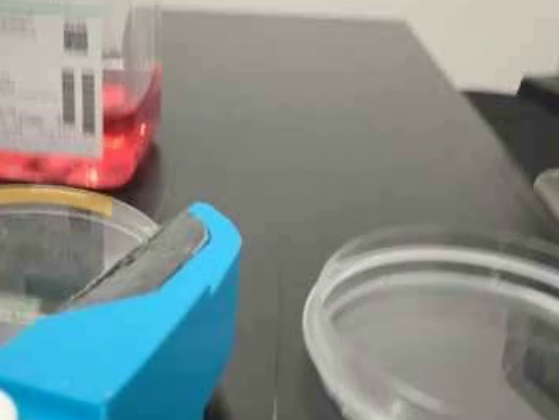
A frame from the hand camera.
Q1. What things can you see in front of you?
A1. I see a clear bottle of red liquid with a white label, round clear plastic dishes, a blue gripper part with a grey pad, and a dark tabletop.

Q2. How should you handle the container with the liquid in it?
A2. Keep it upright and move slowly.

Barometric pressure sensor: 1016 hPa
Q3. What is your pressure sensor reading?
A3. 1016 hPa

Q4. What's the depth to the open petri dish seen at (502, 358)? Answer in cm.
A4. The distance between the camera and the open petri dish seen at (502, 358) comes out to 19.8 centimeters.

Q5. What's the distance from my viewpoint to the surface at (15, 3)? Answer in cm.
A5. The distance between the lens and the surface at (15, 3) is 24.6 centimeters.

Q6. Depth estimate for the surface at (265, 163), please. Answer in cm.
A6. In this image, the depth of the surface at (265, 163) is roughly 31.8 centimeters.

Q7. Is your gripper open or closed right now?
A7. I can't tell for sure, because only one blue finger is clearly in view.

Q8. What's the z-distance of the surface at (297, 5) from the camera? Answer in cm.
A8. The distance from the camera to the surface at (297, 5) is 103.2 centimeters.

